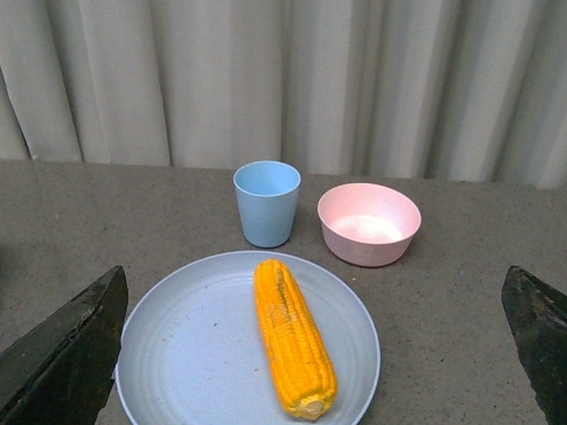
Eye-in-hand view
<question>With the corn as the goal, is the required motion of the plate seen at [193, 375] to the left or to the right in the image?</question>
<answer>right</answer>
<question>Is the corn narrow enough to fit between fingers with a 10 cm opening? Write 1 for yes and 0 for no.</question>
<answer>1</answer>
